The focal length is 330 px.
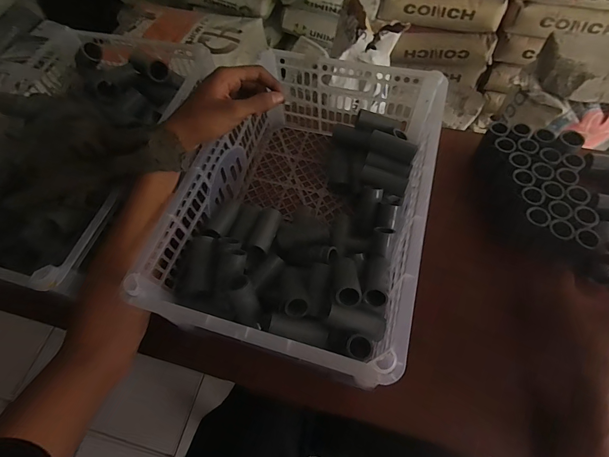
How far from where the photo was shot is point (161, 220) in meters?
0.364

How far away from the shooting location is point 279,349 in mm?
296

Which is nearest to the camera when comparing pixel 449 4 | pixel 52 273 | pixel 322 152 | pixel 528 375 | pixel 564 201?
pixel 52 273

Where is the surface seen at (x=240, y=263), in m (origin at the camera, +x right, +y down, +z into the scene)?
(-0.075, 0.041, 0.388)

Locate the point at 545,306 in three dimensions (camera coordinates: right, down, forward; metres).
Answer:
(0.294, 0.094, 0.402)

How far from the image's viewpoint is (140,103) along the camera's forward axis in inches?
19.44

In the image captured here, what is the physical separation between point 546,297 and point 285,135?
1.513 ft

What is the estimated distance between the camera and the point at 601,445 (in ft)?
1.040

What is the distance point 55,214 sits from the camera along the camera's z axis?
15.36 inches

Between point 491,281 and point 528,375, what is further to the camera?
point 491,281

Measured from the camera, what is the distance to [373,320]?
377 millimetres

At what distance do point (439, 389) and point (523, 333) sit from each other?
0.127 meters

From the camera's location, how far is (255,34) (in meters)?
1.123

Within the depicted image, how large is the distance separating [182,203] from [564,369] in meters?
0.466

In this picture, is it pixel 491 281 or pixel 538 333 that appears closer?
pixel 538 333

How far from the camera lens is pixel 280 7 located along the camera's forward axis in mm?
1241

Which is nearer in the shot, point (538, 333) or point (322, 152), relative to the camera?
point (538, 333)

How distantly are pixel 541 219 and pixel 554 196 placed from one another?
45mm

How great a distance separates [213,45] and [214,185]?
0.832m

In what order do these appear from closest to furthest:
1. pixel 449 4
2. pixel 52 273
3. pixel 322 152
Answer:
pixel 52 273 < pixel 322 152 < pixel 449 4

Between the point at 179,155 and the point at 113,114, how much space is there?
18.9 centimetres

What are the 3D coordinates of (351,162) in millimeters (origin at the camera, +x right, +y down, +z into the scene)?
(74, -103, 518)

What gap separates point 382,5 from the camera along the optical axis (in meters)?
1.134
